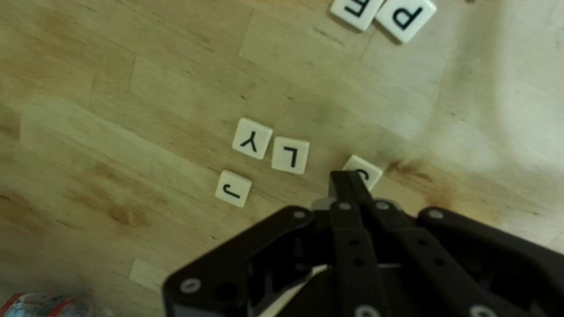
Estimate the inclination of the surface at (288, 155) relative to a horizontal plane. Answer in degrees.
1

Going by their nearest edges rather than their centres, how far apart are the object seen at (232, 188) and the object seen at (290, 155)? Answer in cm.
2

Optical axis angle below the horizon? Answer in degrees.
65

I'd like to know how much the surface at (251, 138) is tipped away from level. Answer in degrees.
1

